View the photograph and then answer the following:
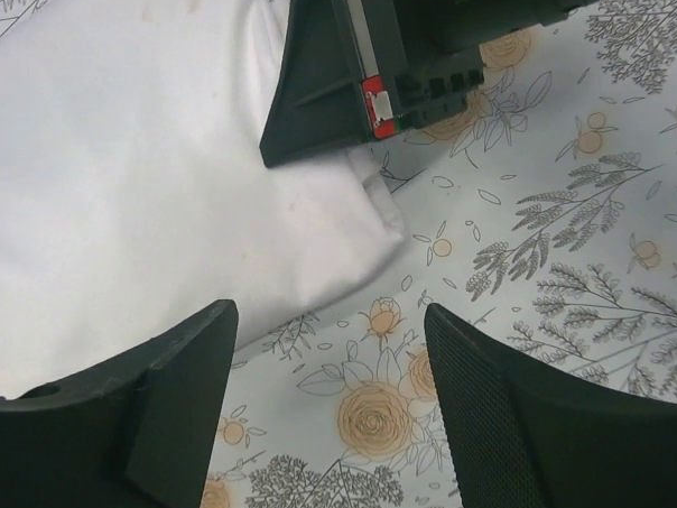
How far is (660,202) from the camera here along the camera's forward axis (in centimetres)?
21.7

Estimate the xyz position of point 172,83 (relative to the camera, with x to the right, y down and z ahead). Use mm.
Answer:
(-84, -86, 220)

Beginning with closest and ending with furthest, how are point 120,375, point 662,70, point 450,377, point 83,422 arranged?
point 83,422 → point 120,375 → point 450,377 → point 662,70

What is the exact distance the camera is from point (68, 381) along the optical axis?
0.080m

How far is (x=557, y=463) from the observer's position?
0.062 meters

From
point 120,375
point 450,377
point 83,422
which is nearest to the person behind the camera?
point 83,422

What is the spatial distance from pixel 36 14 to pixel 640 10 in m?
0.313

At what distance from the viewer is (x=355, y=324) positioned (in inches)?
9.12

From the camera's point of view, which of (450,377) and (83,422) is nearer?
(83,422)

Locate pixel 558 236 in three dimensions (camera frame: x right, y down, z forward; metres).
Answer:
(0.111, -0.009, 0.222)

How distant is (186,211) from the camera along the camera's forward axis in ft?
0.722

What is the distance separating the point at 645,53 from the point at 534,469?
0.231 meters

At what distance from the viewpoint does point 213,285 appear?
221mm

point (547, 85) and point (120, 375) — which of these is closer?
point (120, 375)

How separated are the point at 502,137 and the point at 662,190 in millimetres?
82

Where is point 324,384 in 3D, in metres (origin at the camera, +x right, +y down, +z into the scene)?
(-0.007, 0.069, 0.234)

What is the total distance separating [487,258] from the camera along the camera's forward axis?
0.738ft

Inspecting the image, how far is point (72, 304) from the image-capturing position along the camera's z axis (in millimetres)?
221

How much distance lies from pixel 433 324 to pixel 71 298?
18.7 cm

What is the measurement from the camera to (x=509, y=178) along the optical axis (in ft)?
0.732

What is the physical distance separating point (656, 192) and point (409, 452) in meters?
0.180

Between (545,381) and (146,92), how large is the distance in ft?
0.728

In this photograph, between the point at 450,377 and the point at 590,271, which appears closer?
the point at 450,377
